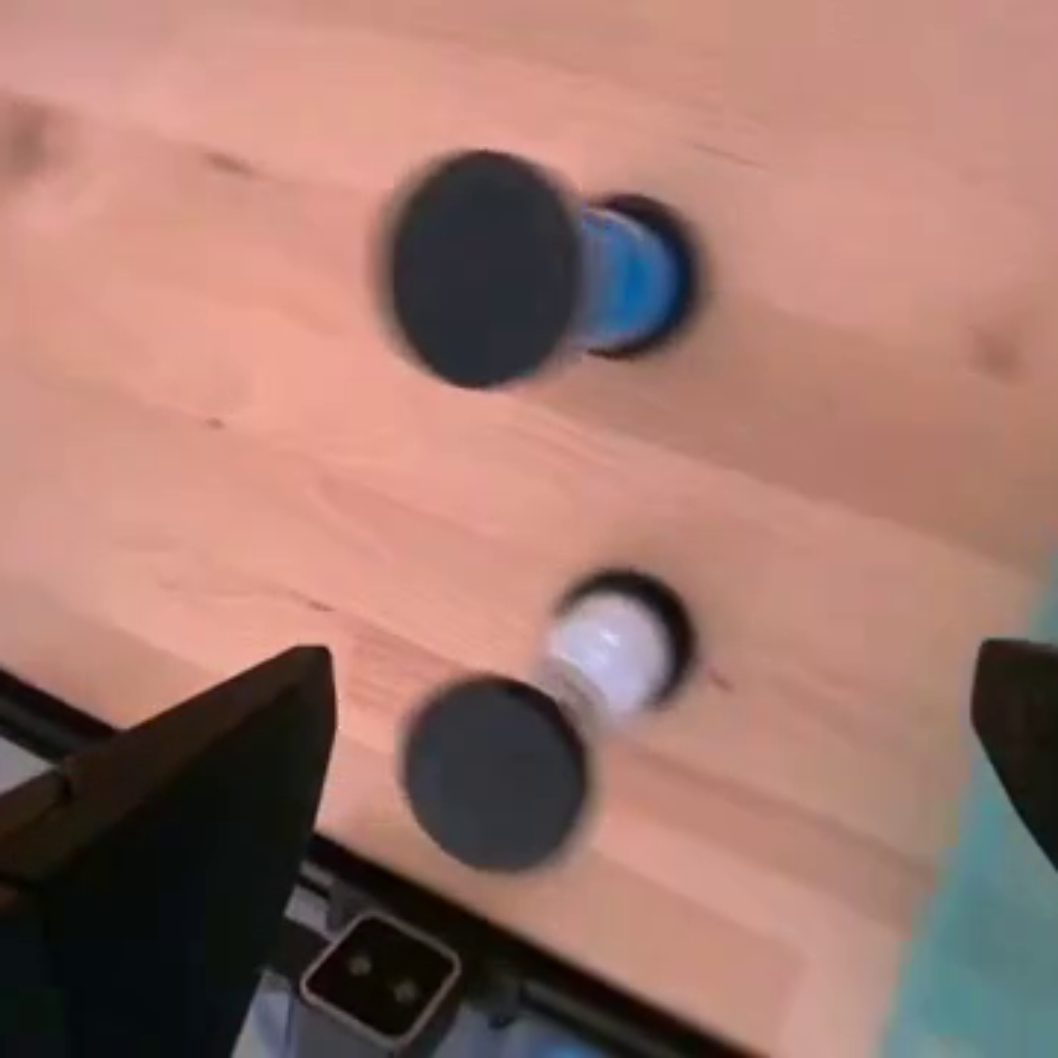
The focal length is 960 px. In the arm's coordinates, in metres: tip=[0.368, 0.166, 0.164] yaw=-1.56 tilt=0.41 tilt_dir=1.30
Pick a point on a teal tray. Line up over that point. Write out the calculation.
Teal tray: at (1015, 985)
Going straight down, the gripper lands at: (856, 451)
Offset right in the picture ~ 0.058 m
Offset up in the picture ~ -0.158 m
Picture right, in the arm's axes = (cos(yaw), sin(yaw)) = (cos(-1.56), sin(-1.56)) = (0.011, -1.000)
Picture up, in the arm's axes = (-sin(yaw), cos(yaw)) = (1.000, 0.011)
Move = offset right * picture right + offset up * picture up = 0.058 * (0.011, -1.000) + (-0.158) * (1.000, 0.011) = (-0.157, -0.060) m
Goal = tip + move = (0.368, 0.166) + (-0.157, -0.060) = (0.211, 0.106) m
Distance to move = sqrt((-0.157)**2 + (-0.060)**2) = 0.168 m
Lined up before the move (within 0.02 m)? 0.168 >= 0.02, so no
